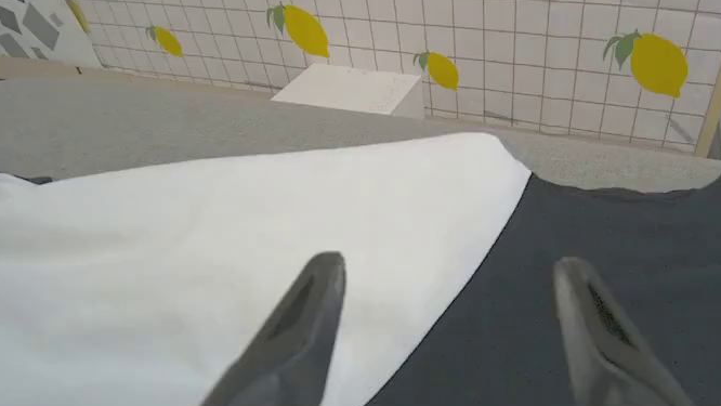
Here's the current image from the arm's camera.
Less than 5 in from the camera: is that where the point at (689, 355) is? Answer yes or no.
No
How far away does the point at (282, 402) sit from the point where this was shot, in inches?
3.0 in
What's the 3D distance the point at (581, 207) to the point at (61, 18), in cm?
134.2 cm
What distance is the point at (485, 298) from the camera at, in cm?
22.4 cm
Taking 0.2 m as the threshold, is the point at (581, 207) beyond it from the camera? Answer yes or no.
Yes
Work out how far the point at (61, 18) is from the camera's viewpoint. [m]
1.274 m
